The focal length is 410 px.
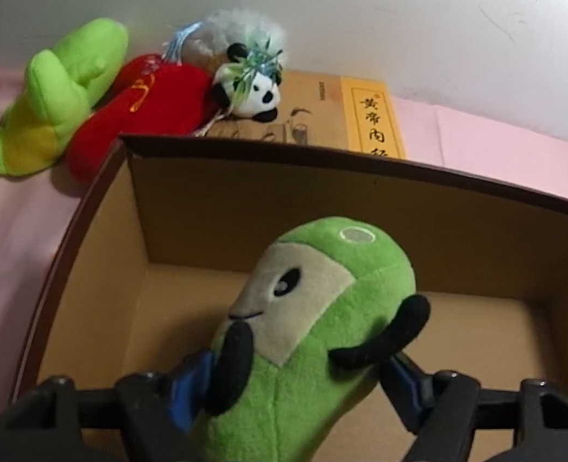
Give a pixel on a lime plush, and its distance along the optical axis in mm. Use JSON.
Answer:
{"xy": [54, 97], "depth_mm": 269}

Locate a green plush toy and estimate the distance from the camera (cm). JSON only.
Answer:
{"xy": [315, 330], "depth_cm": 12.0}

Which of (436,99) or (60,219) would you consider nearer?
(60,219)

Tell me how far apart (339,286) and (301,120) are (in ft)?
0.93

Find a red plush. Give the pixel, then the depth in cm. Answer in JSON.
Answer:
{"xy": [141, 107], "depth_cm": 30.7}

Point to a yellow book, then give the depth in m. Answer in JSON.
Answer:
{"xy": [369, 118], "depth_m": 0.396}

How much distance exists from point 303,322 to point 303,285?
0.041 feet

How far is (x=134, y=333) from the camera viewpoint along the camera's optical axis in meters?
0.24

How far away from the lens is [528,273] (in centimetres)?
26.1

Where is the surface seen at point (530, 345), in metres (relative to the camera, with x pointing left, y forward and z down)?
(-0.193, 0.264, 0.088)

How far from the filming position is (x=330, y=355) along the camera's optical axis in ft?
0.39

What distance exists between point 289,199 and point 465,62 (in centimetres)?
33.2

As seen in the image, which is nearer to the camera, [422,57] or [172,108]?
[172,108]

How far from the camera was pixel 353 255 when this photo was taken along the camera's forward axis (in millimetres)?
129

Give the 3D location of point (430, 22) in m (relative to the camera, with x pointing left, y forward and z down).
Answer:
(-0.154, 0.375, -0.228)

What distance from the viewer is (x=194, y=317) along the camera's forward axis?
25.2 centimetres

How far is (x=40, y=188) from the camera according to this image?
31.6 centimetres

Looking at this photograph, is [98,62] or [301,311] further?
[98,62]

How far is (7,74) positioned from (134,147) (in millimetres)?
394

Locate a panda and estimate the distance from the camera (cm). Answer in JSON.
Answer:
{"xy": [255, 86], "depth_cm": 35.0}

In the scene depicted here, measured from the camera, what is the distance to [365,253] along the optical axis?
13.0 centimetres

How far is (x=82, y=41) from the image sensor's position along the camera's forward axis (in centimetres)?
31.5
